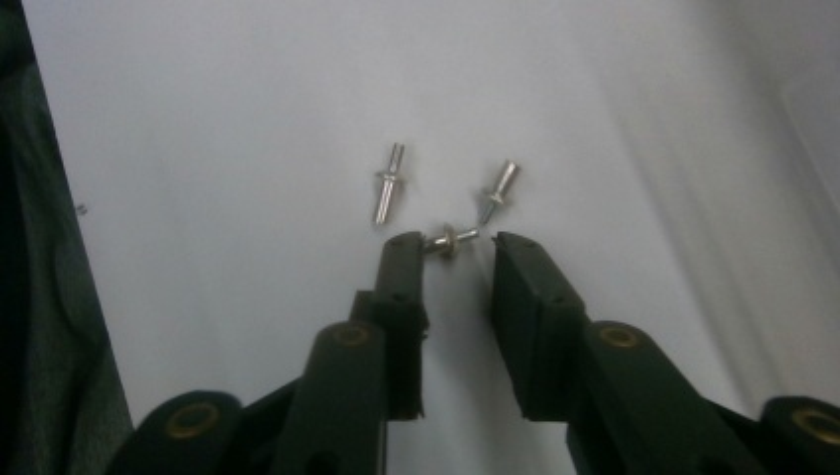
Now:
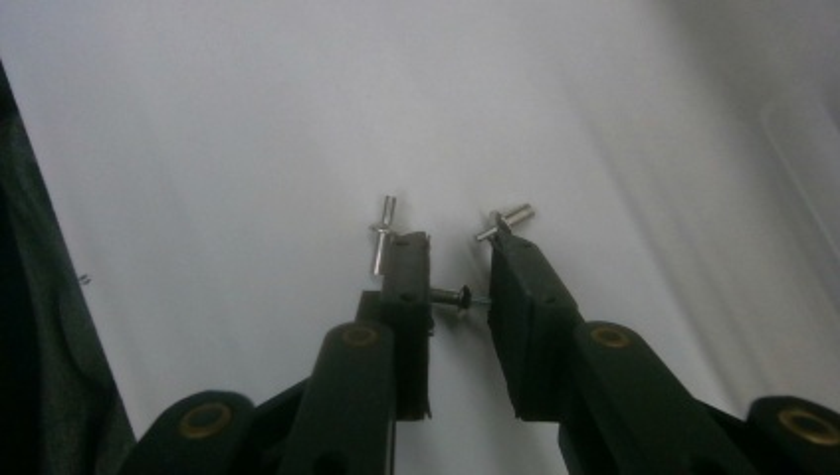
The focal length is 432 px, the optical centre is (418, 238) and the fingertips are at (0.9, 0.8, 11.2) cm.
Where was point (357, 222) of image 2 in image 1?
[362, 171]
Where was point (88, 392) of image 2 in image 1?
[76, 344]
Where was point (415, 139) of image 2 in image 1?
[426, 92]
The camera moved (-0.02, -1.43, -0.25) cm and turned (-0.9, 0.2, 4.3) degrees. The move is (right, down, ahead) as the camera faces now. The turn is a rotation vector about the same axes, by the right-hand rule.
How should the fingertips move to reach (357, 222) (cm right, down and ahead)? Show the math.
In image 1: (362, 171)
Lens distortion: small
Without the rotation = (362, 171) rotated by (0.9, -0.2, -4.3) degrees = (355, 168)
Disparity in y = 168 - 222 = -54 px
Pixels from centre = 168 - 238 = -70 px
Depth = (focal length * move down - pixels from centre * move ahead) / disparity = (432 * (-1.43) - (-70) * (-0.25)) / (-54) = (-617.76 - 17.5) / (-54) = -635.26 / (-54) = 11.8 cm
Right of the camera = (x - centre x) * depth / focal length = (357 - 418) * 11.8 / 432 = -1.7 cm
Down from the camera = (y - centre y) * depth / focal length = (222 - 238) * 11.8 / 432 = -0.4 cm
Offset = (right, down, depth) - fingertips = (-1.7, -0.4, 11.8) - (0.9, 0.8, 11.2) = (-2.6, -1.2, 0.6) cm
Would closing now pinch that exact spot? maybe
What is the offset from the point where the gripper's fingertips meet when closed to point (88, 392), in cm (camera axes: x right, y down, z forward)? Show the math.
In image 1: (76, 344)
Lens distortion: small
Without the rotation = (76, 344) rotated by (0.9, -0.2, -4.3) degrees = (84, 362)
Disparity in y = 362 - 392 = -30 px
Pixels from centre = 362 - 238 = 124 px
Depth = (focal length * move down - pixels from centre * move ahead) / disparity = (432 * (-1.43) - 124 * (-0.25)) / (-30) = (-617.76 - (-31)) / (-30) = -586.76 / (-30) = 19.6 cm
Right of the camera: about -15.2 cm
Down from the camera: about 7.1 cm
Offset = (right, down, depth) - fingertips = (-15.2, 7.1, 19.6) - (0.9, 0.8, 11.2) = (-16.1, 6.3, 8.4) cm
Would closing now pinch that exact spot? no
